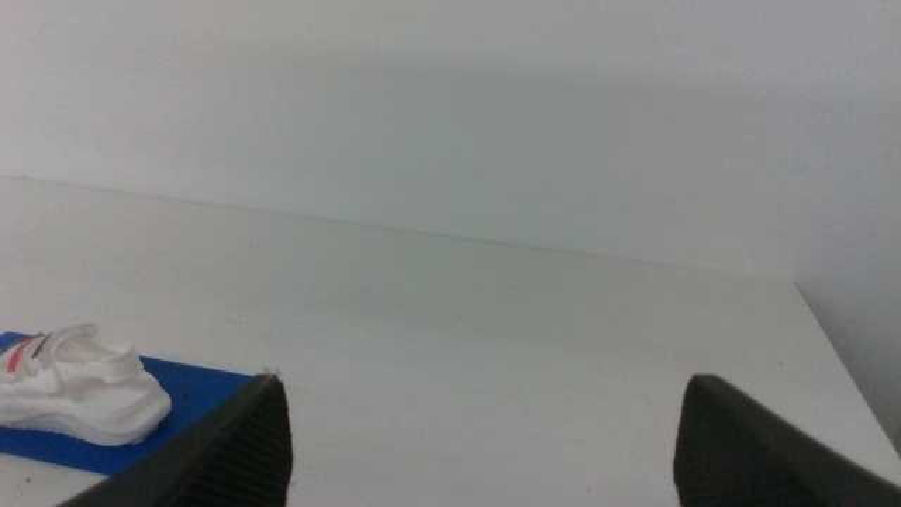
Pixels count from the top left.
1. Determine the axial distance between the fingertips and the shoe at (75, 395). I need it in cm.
The forward offset of the shoe at (75, 395) from the gripper's fingertips along the tool axis is 21.2 cm.
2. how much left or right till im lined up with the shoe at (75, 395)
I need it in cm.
Compared with the fingertips, the shoe at (75, 395) sits off to the side by 22.1 cm to the left.
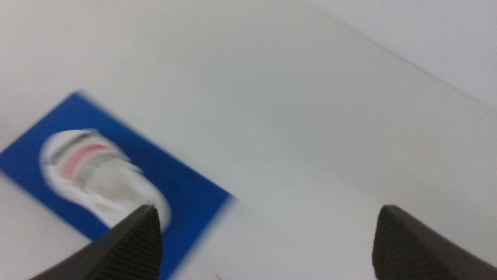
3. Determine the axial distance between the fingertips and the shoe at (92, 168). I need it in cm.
The forward offset of the shoe at (92, 168) from the gripper's fingertips along the tool axis is 18.0 cm.
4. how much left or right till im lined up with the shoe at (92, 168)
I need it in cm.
Compared with the fingertips, the shoe at (92, 168) sits off to the side by 14.4 cm to the left.
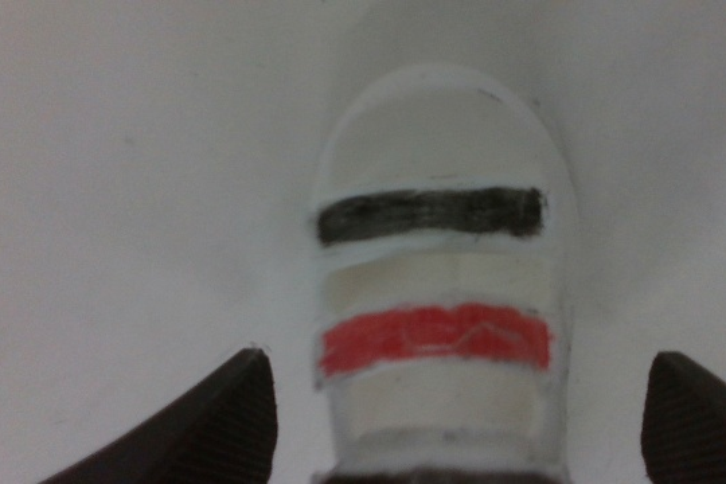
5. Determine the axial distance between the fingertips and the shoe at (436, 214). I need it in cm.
The forward offset of the shoe at (436, 214) from the gripper's fingertips along the tool axis is 1.0 cm.
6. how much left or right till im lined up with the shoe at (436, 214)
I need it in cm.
Compared with the fingertips, the shoe at (436, 214) sits off to the side by 0.4 cm to the left.
